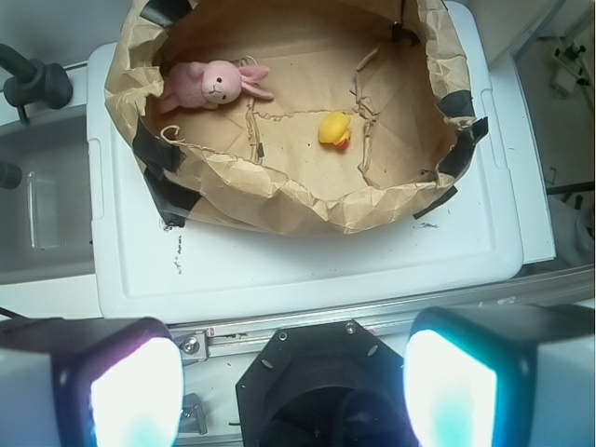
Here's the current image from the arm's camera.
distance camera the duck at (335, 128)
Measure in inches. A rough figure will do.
11 inches
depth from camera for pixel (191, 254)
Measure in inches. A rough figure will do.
11 inches
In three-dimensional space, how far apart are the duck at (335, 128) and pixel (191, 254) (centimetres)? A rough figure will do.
18 centimetres
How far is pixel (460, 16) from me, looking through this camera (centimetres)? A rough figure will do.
29 centimetres
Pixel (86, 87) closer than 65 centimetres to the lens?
yes
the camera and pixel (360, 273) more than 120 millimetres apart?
yes
